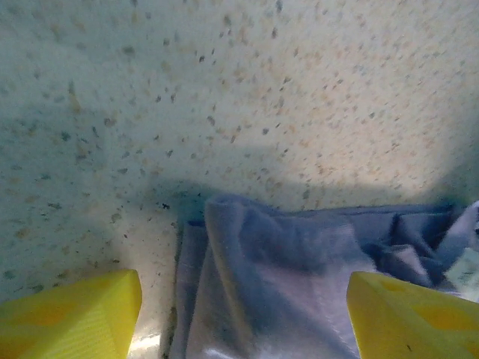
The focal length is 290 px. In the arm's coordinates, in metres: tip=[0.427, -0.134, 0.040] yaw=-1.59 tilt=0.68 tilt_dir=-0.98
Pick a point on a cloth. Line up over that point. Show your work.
Cloth: pixel (263, 273)
Going straight down, the gripper lands at: (228, 275)
Gap right in the picture ≈ 0.020 m
Gap up in the picture ≈ -0.006 m
Picture right, in the arm's axes = (cos(yaw), sin(yaw)) = (cos(-1.59), sin(-1.59)) = (-0.019, -1.000)
Picture up, in the arm's axes = (-sin(yaw), cos(yaw)) = (1.000, -0.019)
Move = gap right · picture right + gap up · picture up = 0.020 · (-0.019, -1.000) + (-0.006) · (1.000, -0.019) = (-0.006, -0.020) m
Target = tip + move = (0.427, -0.134) + (-0.006, -0.020) = (0.421, -0.154) m
Length of the move = √((-0.006)² + (-0.020)²) = 0.021 m
Lined up to begin with (within 0.02 m)? 0.021 ≥ 0.02, so no
